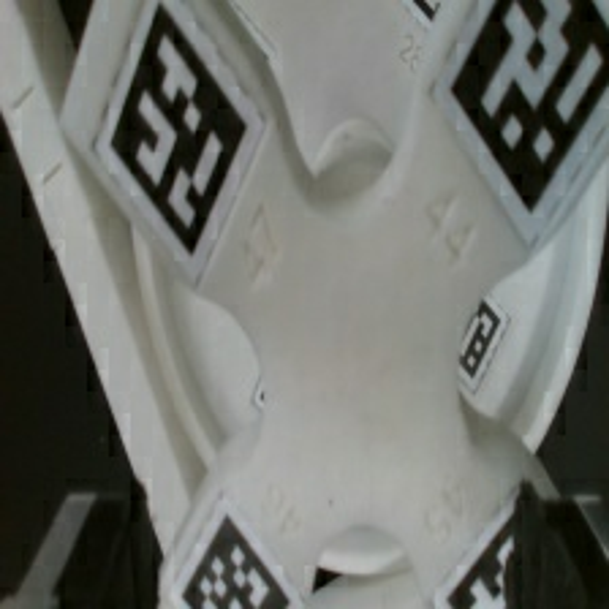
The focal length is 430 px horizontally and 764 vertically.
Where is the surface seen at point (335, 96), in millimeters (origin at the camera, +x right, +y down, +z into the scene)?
(12, -51, 193)

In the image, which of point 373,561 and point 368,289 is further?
point 373,561

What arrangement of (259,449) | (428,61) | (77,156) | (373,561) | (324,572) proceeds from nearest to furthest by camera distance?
(428,61)
(259,449)
(77,156)
(373,561)
(324,572)

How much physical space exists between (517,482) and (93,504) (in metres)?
0.077

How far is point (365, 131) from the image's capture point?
0.633 feet

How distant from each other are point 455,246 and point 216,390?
161 millimetres

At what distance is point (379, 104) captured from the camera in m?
0.192

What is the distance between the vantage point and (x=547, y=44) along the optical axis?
7.2 centimetres

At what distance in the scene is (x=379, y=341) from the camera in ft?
0.285

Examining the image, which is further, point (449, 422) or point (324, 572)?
point (324, 572)

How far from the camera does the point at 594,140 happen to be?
7.4 centimetres

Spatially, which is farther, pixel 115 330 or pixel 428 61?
pixel 115 330

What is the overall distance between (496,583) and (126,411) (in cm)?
16.4

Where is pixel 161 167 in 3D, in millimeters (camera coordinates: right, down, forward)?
(-29, -15, 84)

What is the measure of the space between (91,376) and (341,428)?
18.4cm

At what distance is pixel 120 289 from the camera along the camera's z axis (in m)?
0.193

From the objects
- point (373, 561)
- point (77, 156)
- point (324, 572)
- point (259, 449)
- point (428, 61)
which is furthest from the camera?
point (324, 572)

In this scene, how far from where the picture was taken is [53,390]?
0.233 m

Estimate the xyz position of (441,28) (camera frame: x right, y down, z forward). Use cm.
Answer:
(2.3, -2.6, 7.4)

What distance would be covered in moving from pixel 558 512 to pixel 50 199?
0.645ft

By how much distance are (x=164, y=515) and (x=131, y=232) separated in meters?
0.078

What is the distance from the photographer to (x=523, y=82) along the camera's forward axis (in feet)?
0.241

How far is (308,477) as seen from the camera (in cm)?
9.7
